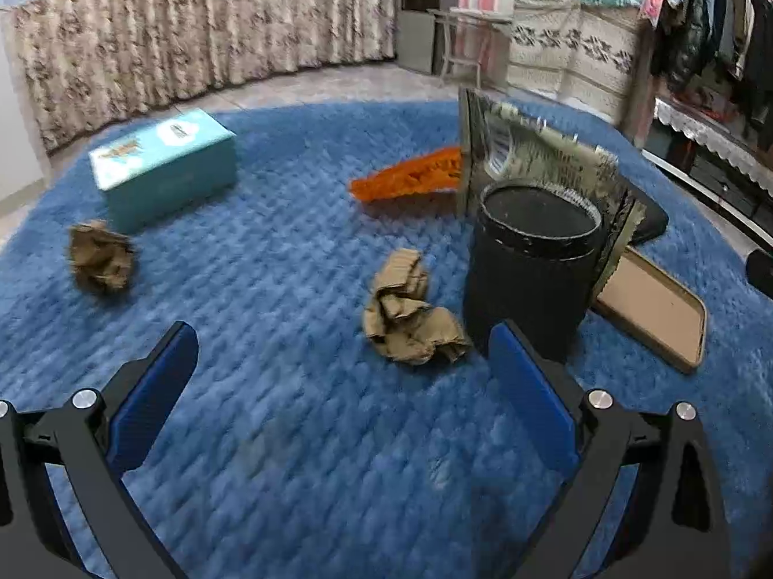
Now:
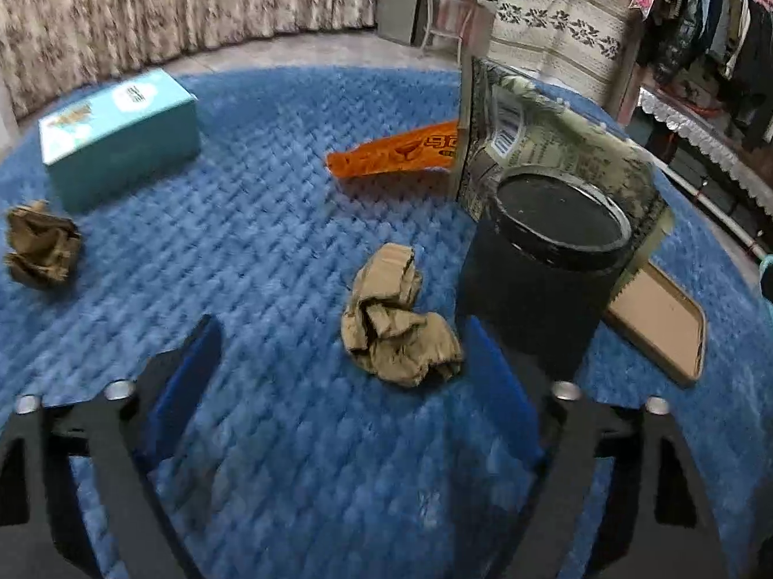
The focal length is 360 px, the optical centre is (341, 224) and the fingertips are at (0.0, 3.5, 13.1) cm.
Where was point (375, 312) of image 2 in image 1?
[388, 300]
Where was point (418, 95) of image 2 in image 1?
[432, 124]
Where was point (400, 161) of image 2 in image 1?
[413, 184]
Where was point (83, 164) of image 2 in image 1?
[135, 191]
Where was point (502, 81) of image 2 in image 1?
[492, 108]
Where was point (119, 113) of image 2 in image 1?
[166, 147]
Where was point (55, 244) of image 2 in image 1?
[113, 257]
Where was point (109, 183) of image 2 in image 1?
[157, 208]
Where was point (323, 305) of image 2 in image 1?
[349, 305]
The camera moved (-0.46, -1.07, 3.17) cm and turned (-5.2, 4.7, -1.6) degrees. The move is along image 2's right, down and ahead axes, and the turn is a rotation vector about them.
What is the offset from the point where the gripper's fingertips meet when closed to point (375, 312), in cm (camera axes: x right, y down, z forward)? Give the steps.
Same point in image 1: (388, 300)
Lens distortion: small
Corrected for the turn = (388, 300) rotated by (5.2, -4.7, 1.6) degrees = (356, 267)
Shift in y = 267 - 312 = -45 px
Pixels from centre = 267 - 224 = 43 px
Depth = (focal length * move down - pixels from centre * move ahead) / shift = (360 * (-1.07) - 43 * 3.17) / (-45) = (-385.2 - 136.31) / (-45) = -521.51 / (-45) = 11.6 cm
Right of the camera = (x - centre x) * depth / focal length = (375 - 341) * 11.6 / 360 = 1.1 cm
Down from the camera = (y - centre y) * depth / focal length = (312 - 224) * 11.6 / 360 = 2.8 cm
Offset = (right, down, depth) - fingertips = (1.1, 2.8, 11.6) - (0.0, 3.5, 13.1) = (1.1, -0.7, -1.5) cm
Between the fingers? yes
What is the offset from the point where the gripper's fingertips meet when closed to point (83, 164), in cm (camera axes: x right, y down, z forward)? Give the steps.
Same point in image 1: (135, 191)
Lens distortion: too large to triangulate
Depth by eye: about 17.6 cm
Right of the camera: about -15.8 cm
Down from the camera: about -3.7 cm
Offset = (right, down, depth) - fingertips = (-15.8, -3.7, 17.6) - (0.0, 3.5, 13.1) = (-15.8, -7.2, 4.5) cm
Between the fingers? no
